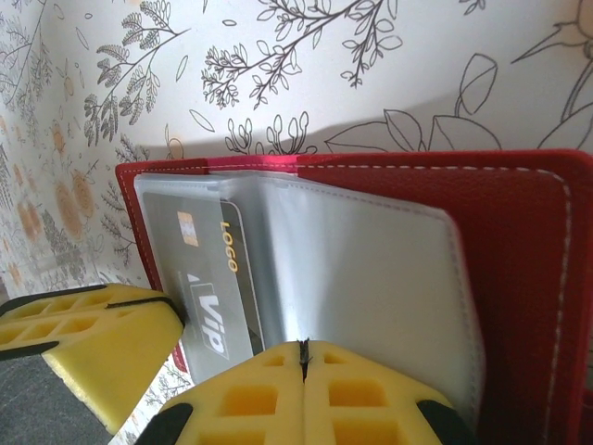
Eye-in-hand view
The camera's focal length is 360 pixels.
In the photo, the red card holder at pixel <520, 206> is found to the right of the gripper.
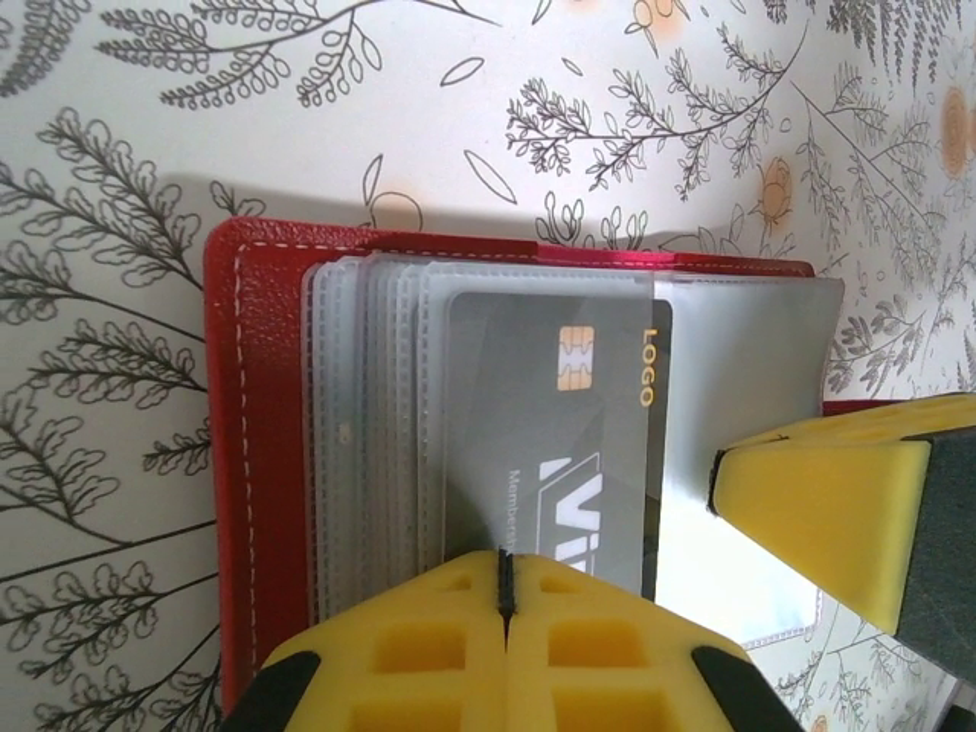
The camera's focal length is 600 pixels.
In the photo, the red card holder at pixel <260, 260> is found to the left of the gripper.
